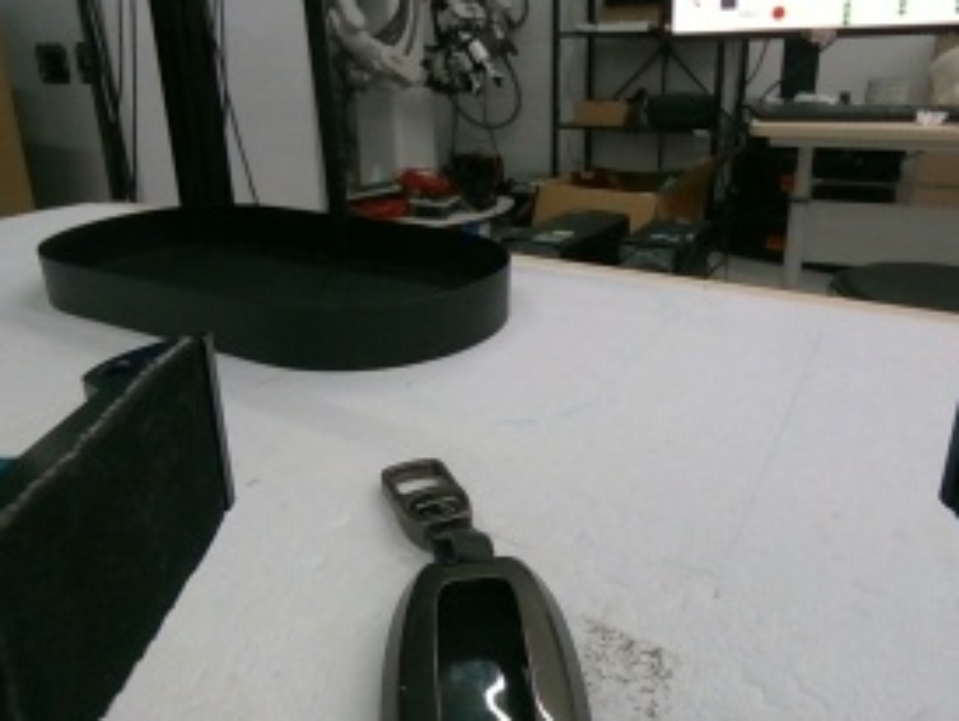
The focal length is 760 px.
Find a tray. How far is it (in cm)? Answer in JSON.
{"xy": [348, 278], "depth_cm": 47.1}
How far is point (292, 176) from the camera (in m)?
2.114
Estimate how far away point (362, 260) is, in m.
0.491
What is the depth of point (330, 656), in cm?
18.0
